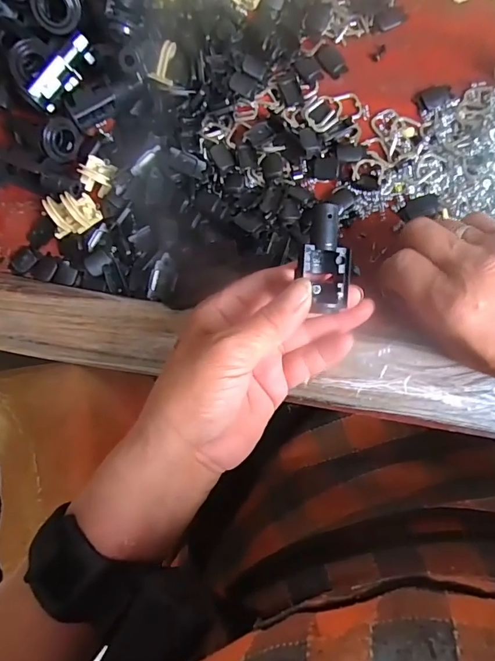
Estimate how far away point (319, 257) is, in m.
0.213
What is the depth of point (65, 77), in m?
0.276
